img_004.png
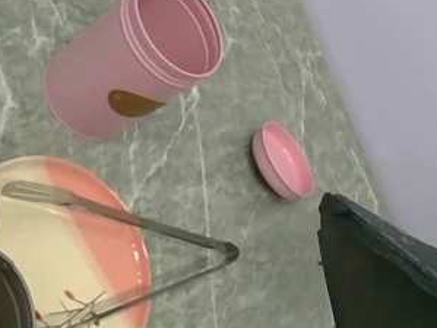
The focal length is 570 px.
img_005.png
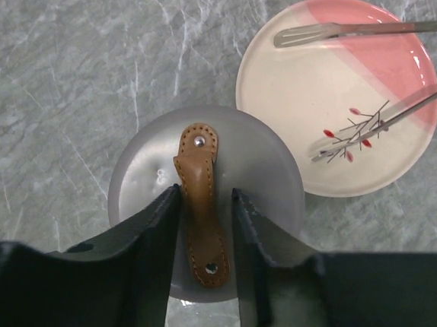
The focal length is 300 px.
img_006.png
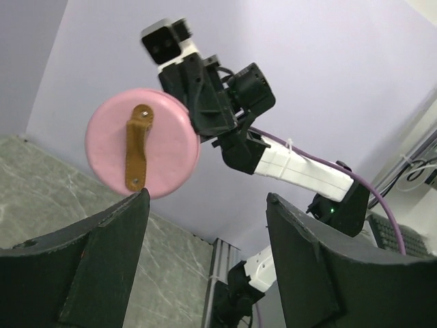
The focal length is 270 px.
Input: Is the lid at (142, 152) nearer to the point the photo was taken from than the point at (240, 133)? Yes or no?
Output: yes
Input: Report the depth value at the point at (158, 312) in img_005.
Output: Depth: 11.0 centimetres.
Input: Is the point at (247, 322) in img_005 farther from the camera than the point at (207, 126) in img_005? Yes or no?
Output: no
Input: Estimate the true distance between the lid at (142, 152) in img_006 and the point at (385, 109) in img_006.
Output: Estimated: 75.8 centimetres.
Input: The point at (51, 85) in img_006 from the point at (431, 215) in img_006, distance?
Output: Somewhere around 128.8 centimetres.
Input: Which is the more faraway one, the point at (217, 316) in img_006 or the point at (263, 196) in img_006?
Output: I think the point at (263, 196) in img_006.
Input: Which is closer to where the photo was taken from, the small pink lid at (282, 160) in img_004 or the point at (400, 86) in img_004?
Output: The small pink lid at (282, 160) in img_004 is closest.
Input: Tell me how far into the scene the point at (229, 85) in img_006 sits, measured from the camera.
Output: 39.3 centimetres from the camera.
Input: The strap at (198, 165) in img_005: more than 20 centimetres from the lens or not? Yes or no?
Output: no
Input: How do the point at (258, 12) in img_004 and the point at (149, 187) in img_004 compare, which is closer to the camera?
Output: The point at (149, 187) in img_004 is closer to the camera.
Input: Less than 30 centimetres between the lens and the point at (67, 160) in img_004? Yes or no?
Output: no
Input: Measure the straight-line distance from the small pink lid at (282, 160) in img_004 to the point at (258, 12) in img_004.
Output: Around 26.3 centimetres.
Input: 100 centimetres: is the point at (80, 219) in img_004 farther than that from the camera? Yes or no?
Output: no
